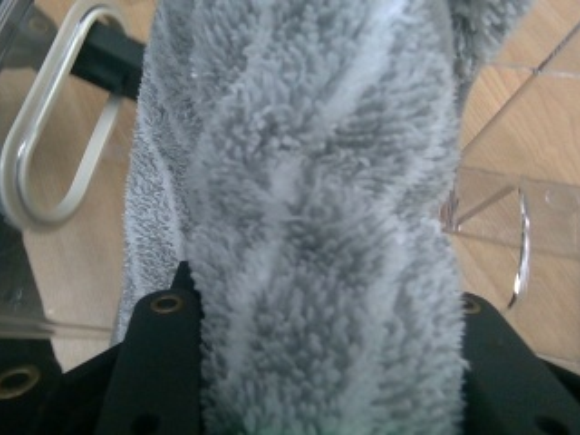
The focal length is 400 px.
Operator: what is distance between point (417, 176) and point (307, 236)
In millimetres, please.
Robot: Estimated: 20 millimetres.
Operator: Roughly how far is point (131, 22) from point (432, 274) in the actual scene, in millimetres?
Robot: ~295 millimetres
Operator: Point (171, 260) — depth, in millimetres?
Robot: Its depth is about 102 millimetres.
